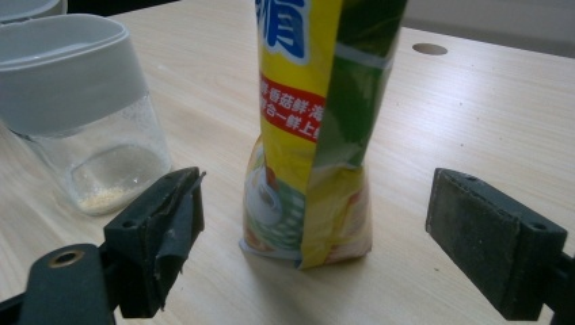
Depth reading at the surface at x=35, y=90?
Around 13.6 cm
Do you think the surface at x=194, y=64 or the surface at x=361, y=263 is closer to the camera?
The surface at x=361, y=263
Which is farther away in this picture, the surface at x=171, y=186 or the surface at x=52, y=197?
The surface at x=52, y=197
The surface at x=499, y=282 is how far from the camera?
Around 7.1 cm
